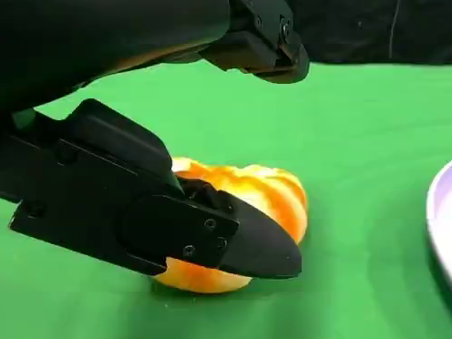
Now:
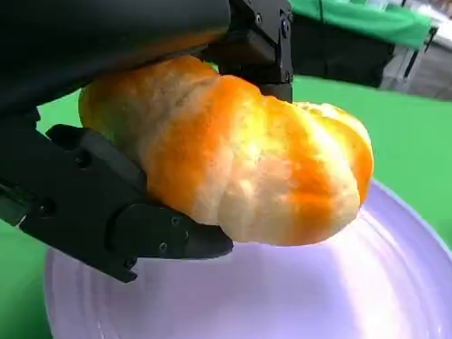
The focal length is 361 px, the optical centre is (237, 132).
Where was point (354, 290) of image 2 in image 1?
out of view
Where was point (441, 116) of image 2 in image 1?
out of view
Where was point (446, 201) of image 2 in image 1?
out of view
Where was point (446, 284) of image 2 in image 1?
out of view
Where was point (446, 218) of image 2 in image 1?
out of view
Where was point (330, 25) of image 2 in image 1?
out of view
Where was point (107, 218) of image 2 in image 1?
on the gripper
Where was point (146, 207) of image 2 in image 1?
on the gripper
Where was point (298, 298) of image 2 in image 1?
out of view
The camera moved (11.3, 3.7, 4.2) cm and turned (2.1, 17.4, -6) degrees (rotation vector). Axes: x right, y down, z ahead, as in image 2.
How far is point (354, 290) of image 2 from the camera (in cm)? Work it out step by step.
In image 1: out of view, so can't triangulate
Estimated depth ≈ 17.9 cm
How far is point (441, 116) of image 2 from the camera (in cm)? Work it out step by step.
In image 1: out of view, so can't triangulate
Estimated depth ≈ 46.8 cm
